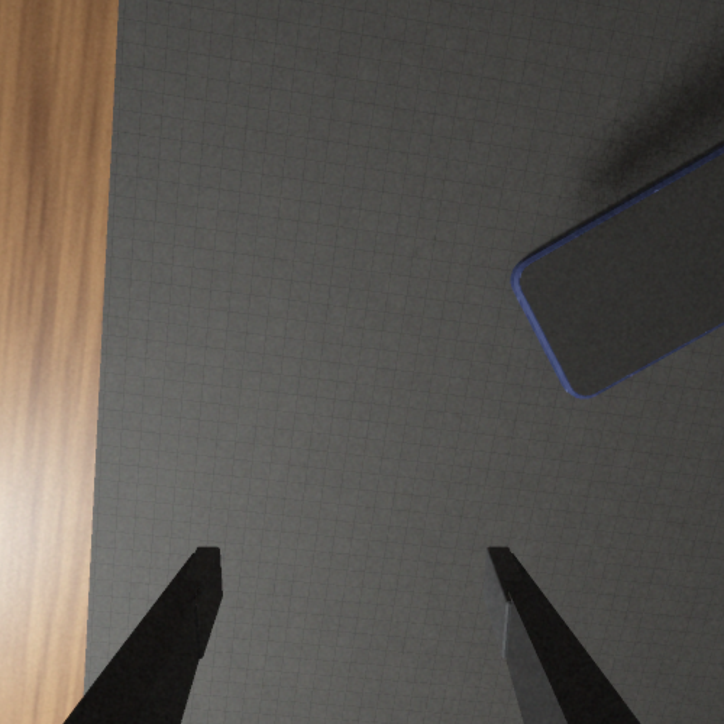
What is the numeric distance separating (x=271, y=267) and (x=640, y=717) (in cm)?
29.1

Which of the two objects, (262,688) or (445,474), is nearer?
(445,474)

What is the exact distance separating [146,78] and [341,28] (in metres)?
0.077

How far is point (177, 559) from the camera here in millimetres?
283

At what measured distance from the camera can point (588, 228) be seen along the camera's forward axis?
25.1 centimetres

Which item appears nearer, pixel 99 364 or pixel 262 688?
pixel 99 364

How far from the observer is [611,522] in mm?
291

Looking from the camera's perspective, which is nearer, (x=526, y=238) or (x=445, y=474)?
(x=526, y=238)

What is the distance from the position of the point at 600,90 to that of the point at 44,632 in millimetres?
340

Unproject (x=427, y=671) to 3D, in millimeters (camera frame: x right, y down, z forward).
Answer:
(32, 151, 304)

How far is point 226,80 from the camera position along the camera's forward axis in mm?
238

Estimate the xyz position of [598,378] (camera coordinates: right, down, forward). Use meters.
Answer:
(0.102, 0.007, 0.265)

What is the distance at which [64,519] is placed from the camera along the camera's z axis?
27.6cm

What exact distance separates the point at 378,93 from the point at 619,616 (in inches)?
10.47

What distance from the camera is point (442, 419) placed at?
0.274 metres

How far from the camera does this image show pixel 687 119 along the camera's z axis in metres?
0.251

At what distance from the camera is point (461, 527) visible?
28.7 cm
